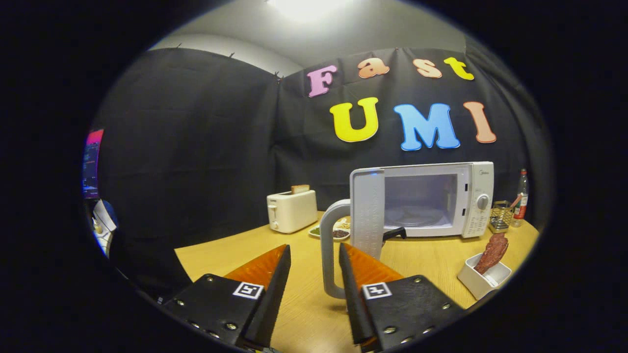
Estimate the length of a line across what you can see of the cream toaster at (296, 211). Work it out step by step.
Actual size ≈ 19.2 cm
Opposite edges: (268, 214), (317, 209)
Size in pixels = √((317 − 268)² + (214 − 209)²) = 49 px
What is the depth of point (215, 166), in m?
0.741
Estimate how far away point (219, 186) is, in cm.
75.5
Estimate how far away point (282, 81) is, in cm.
111.9
